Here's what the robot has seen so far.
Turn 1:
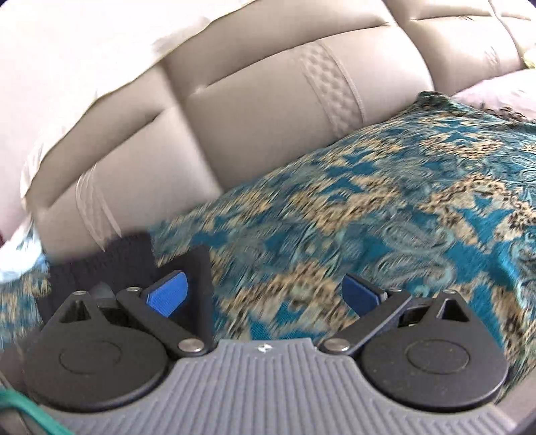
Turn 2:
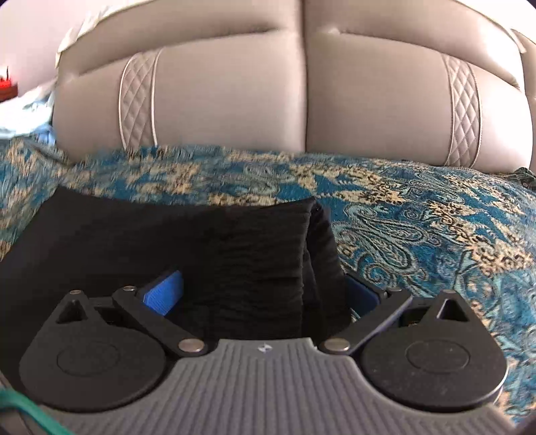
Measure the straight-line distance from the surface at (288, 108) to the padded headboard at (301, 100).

My estimate is 3.0 centimetres.

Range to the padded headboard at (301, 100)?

Maybe 41.8 centimetres.

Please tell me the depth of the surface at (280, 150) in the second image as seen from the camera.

45.0 centimetres, roughly.

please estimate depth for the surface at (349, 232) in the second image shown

Roughly 20.0 centimetres.

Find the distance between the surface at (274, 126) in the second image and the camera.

It's roughly 43.0 centimetres from the lens.

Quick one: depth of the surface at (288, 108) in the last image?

41.8 centimetres, roughly.

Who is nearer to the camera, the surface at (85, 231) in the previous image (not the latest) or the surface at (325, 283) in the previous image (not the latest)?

The surface at (325, 283) in the previous image (not the latest) is nearer the lens.

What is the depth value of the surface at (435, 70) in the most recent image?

Maybe 34.4 centimetres.

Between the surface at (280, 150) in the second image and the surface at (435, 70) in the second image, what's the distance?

Around 35.9 centimetres.

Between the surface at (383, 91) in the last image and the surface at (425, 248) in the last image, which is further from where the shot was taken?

I'd go with the surface at (383, 91) in the last image.

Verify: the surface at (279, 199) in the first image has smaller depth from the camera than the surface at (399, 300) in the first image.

no

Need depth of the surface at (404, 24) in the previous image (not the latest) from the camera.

Around 47.8 centimetres.

